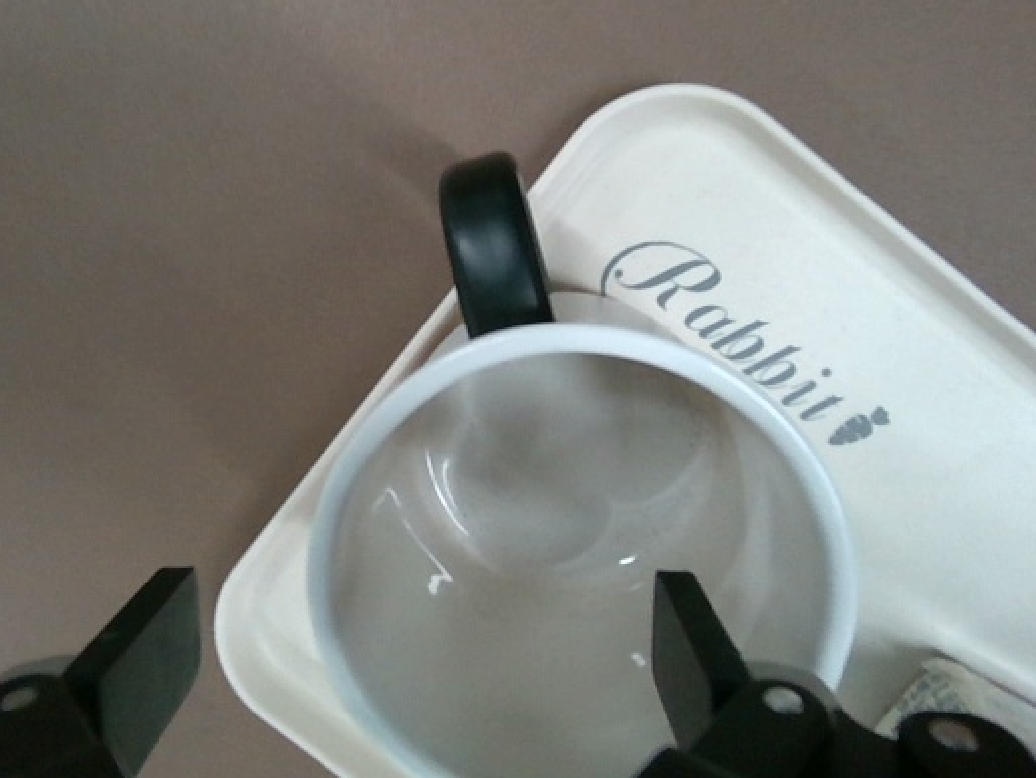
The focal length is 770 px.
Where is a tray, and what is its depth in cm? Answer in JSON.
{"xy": [681, 205], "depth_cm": 20.3}
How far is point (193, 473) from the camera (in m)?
0.231
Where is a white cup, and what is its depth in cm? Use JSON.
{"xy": [568, 453], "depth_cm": 21.5}
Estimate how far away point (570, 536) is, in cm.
21.9
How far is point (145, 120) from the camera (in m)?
0.216
